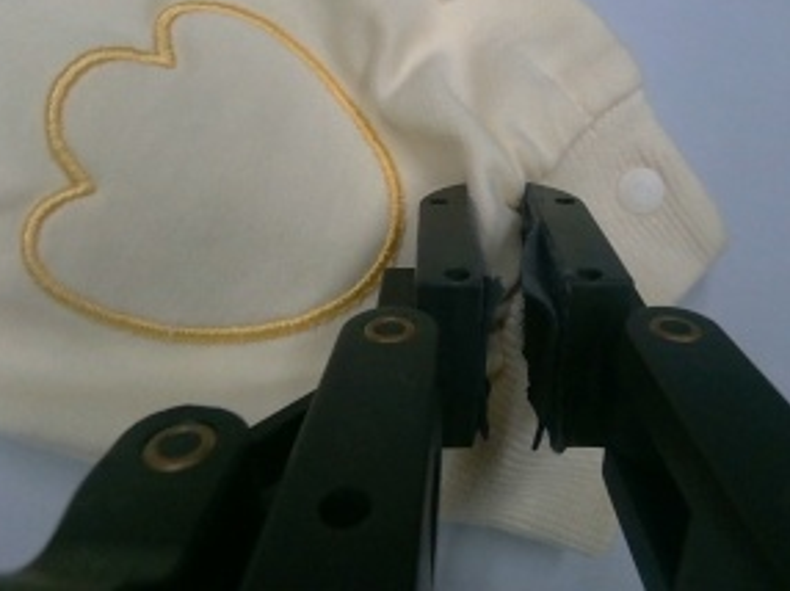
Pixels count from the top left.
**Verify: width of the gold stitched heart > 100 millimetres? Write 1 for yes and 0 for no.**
0

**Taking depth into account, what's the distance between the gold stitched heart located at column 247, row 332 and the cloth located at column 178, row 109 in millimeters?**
39 millimetres

